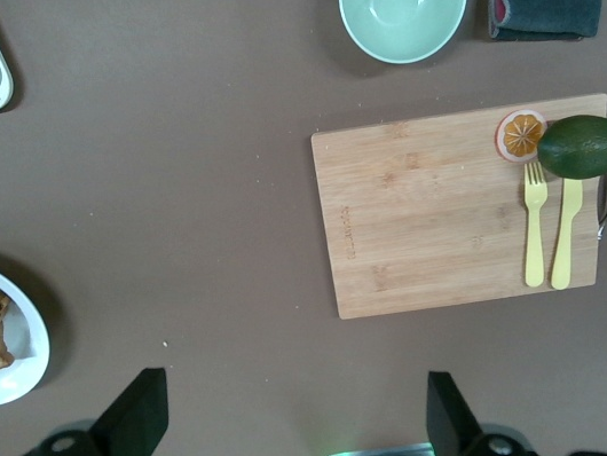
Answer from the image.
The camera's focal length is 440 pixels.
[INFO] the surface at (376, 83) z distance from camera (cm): 48
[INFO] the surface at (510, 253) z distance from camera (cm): 53
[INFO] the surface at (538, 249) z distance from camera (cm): 52
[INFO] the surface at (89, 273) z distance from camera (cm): 58
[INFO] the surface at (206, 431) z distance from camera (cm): 66
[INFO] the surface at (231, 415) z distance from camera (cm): 64
